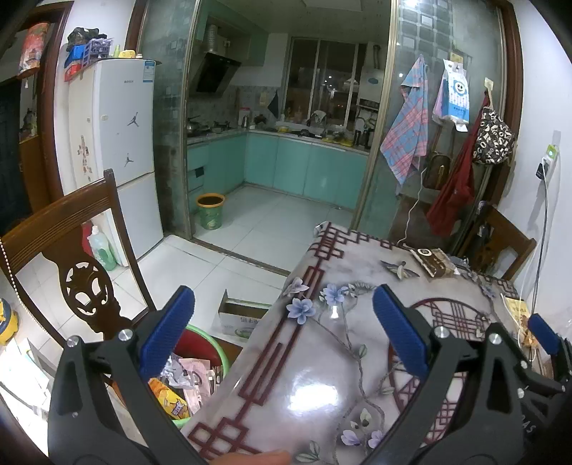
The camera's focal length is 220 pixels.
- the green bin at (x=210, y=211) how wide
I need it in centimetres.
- 21.6 cm
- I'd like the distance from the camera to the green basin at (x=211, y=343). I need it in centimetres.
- 39.3 cm
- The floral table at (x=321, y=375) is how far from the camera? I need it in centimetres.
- 29.7 cm
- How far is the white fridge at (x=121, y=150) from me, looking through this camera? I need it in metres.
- 1.050 m
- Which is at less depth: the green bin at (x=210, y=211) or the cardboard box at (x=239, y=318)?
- the cardboard box
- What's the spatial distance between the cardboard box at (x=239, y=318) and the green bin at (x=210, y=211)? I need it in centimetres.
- 111.3 cm
